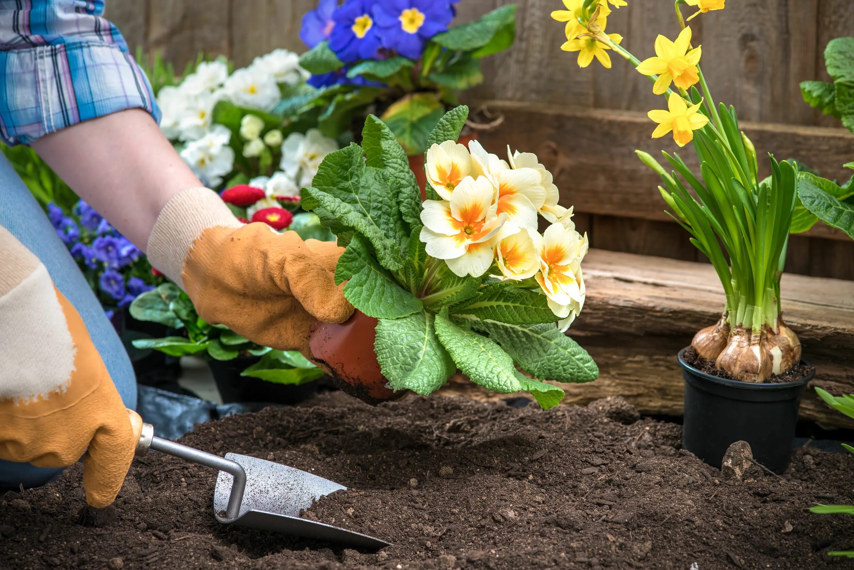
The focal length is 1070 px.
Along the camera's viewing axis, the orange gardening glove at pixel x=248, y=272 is 88.2 centimeters out.
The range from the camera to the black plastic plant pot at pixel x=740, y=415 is 88.1 centimeters.
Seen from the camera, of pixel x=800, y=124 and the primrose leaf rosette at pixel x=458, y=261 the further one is pixel x=800, y=124.
